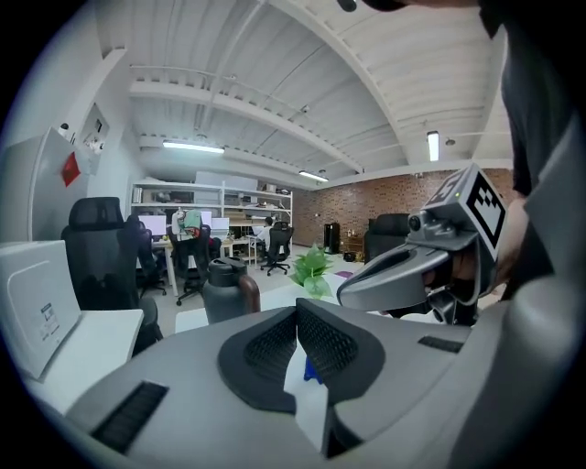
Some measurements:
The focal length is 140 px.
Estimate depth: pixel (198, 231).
4.3 ft
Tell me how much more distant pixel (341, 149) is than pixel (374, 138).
2.1 ft
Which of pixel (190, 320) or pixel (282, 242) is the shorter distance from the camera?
Pixel (190, 320)
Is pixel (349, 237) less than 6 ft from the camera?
No
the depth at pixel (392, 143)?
8.0 ft
